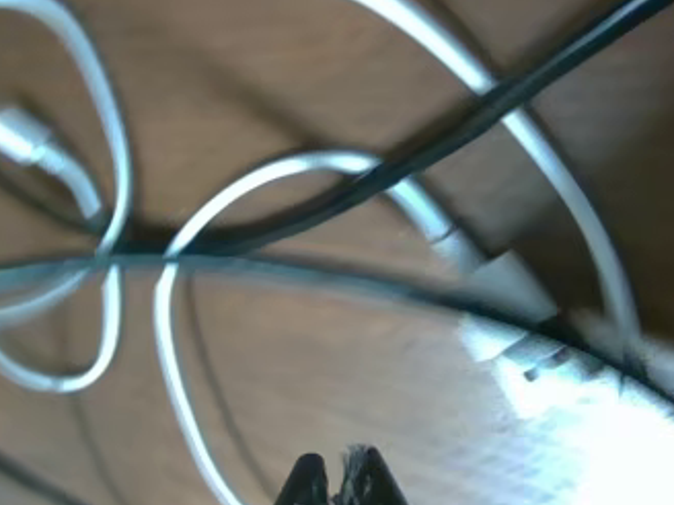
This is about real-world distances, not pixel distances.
the point at (529, 456) / the point at (288, 85) distance: 0.09 m
viewer distance to the point at (27, 284): 0.21 m
depth at the point at (288, 85): 0.13 m
measured distance the point at (75, 97) to the point at (562, 19): 0.13 m
the point at (529, 456) z distance from camera: 0.12 m
